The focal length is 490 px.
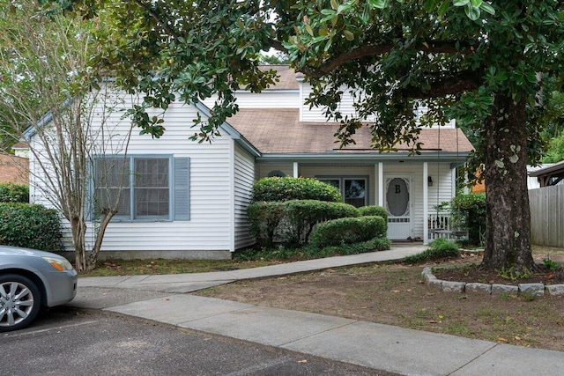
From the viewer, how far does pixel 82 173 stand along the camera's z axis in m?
10.7

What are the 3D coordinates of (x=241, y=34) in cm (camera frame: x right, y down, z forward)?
(-57, -213, 687)

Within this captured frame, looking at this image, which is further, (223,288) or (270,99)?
(270,99)

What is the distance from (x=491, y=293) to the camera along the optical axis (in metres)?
7.01

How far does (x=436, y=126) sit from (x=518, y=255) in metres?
11.1

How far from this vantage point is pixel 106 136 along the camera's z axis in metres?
12.3

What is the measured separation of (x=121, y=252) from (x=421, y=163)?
9.57 m

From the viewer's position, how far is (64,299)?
6.56 metres

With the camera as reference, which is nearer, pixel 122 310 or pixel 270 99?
pixel 122 310

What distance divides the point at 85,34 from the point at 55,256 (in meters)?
5.77

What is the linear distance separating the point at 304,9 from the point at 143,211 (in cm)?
757

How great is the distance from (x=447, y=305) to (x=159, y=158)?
8153mm

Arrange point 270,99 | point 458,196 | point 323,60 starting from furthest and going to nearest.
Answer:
1. point 270,99
2. point 458,196
3. point 323,60

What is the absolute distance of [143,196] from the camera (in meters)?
12.3

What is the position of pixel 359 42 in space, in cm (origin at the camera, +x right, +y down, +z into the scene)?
(126, -235, 800)

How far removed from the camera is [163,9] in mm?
8914

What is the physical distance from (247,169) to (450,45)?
748 centimetres

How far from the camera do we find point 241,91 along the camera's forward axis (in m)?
20.9

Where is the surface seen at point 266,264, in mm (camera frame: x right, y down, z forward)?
(-361, 1794, 11570)

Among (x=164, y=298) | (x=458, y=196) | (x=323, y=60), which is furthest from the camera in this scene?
(x=458, y=196)

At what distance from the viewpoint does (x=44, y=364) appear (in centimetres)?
477

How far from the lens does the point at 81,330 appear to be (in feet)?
19.8

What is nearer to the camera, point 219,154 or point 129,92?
point 129,92
